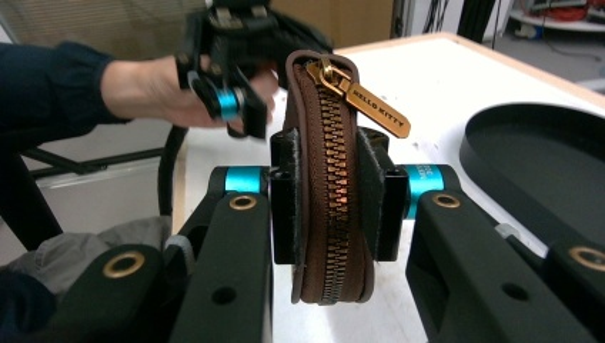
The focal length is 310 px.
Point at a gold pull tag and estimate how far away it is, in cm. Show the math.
Position in the image: (328, 76)
Opposite edges: (310, 63), (407, 135)
Size in pixels = √((407 - 310)² + (135 - 63)²) = 121 px
Actual size ≈ 4.7 cm
Distance from the camera = focal length × actual size / size in pixels = 310 × 4.7 / 121 = 12.0 cm
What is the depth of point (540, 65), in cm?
197.6
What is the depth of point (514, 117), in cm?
35.4
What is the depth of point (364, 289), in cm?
12.1
